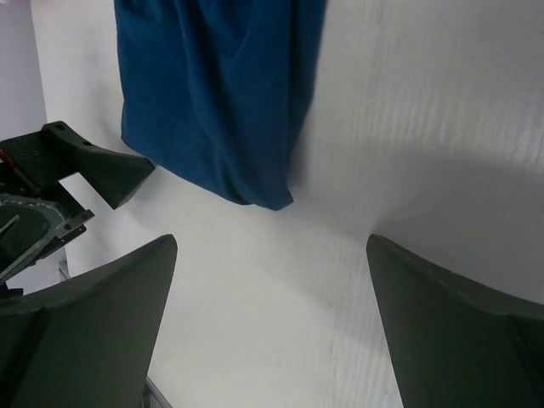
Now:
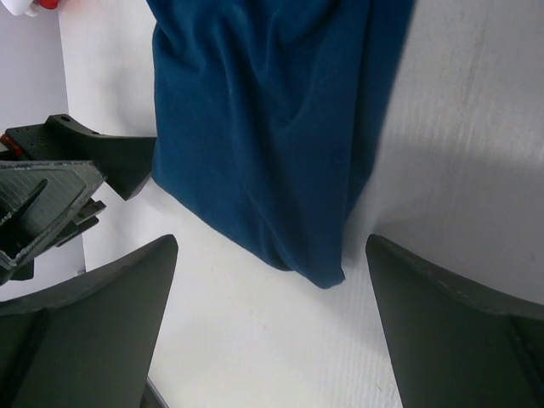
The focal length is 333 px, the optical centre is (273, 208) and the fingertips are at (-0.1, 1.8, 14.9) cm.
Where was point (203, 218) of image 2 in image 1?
[167, 167]
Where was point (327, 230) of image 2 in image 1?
[273, 153]
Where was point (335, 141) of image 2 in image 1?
[274, 66]
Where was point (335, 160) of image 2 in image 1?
[273, 80]
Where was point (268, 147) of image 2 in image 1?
[218, 82]
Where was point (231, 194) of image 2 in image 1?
[190, 135]
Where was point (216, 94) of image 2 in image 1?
[172, 42]
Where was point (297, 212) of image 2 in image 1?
[246, 140]
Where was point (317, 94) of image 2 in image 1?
[256, 23]
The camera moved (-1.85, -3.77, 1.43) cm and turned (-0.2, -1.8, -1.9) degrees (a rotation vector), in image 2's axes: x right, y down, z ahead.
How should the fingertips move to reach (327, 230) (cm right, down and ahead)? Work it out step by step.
In image 1: (273, 153)
Lens distortion: small
Without the rotation = (273, 153) rotated by (0.2, 1.8, 1.9) degrees = (285, 152)
Shift in y = 152 − 230 = -78 px
Pixels from centre = 152 − 208 = -56 px
Depth = (focal length × move down − pixels from centre × move ahead) / shift = (333 × (-3.77) − (-56) × 1.43) / (-78) = (-1255.41 − (-80.08)) / (-78) = -1175.33 / (-78) = 15.1 cm
Right of the camera = (x − centre x) × depth / focal length = (327 − 273) × 15.1 / 333 = 2.4 cm
Down from the camera = (y − centre y) × depth / focal length = (230 − 208) × 15.1 / 333 = 1.0 cm
From the fingertips = (right, down, depth) − fingertips = (2.4, 1.0, 15.1) − (-0.1, 1.8, 14.9) = (2.5, -0.8, 0.2) cm
Would closing now pinch that exact spot? maybe
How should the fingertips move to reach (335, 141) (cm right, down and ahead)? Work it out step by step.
In image 1: (274, 66)
Lens distortion: small
Without the rotation = (274, 66) rotated by (0.2, 1.8, 1.9) degrees = (289, 65)
Shift in y = 65 − 141 = -76 px
Pixels from centre = 65 − 208 = -143 px
Depth = (focal length × move down − pixels from centre × move ahead) / shift = (333 × (-3.77) − (-143) × 1.43) / (-76) = (-1255.41 − (-204.49)) / (-76) = -1050.92 / (-76) = 13.8 cm
Right of the camera = (x − centre x) × depth / focal length = (335 − 273) × 13.8 / 333 = 2.6 cm
Down from the camera = (y − centre y) × depth / focal length = (141 − 208) × 13.8 / 333 = -2.8 cm
From the fingertips = (right, down, depth) − fingertips = (2.6, -2.8, 13.8) − (-0.1, 1.8, 14.9) = (2.7, -4.6, -1.1) cm
Would closing now pinch that exact spot? no
